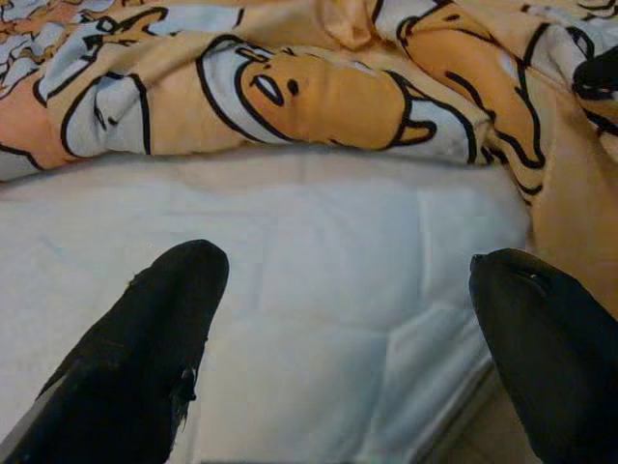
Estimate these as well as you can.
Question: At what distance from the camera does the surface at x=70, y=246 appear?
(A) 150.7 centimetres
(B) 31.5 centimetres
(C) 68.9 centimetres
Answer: B

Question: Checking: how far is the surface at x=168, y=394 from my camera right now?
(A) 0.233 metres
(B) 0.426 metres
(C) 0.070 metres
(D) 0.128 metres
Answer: C

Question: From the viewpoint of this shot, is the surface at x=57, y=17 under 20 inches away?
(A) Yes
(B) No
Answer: B

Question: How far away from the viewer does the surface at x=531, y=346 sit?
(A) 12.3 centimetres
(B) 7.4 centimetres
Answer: B

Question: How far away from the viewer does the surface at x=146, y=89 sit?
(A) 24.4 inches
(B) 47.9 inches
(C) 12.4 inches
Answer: C

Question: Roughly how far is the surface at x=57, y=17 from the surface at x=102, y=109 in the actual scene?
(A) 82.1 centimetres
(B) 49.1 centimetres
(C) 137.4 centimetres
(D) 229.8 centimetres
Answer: B

